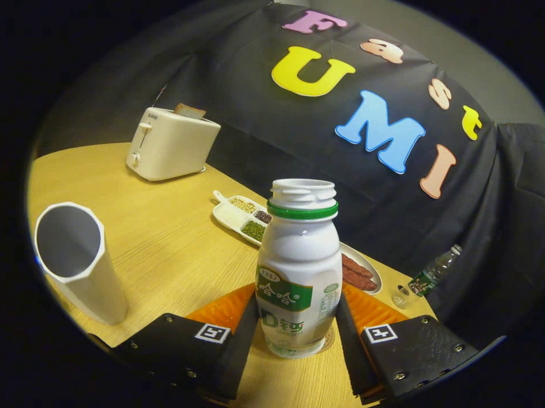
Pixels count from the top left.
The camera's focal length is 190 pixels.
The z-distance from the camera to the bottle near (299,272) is 9 cm.
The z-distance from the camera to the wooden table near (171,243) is 26 cm.
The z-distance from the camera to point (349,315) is 8 cm.
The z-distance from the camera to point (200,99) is 71 cm.
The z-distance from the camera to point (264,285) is 10 cm.
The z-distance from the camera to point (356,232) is 74 cm.
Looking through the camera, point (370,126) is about 61 cm away.
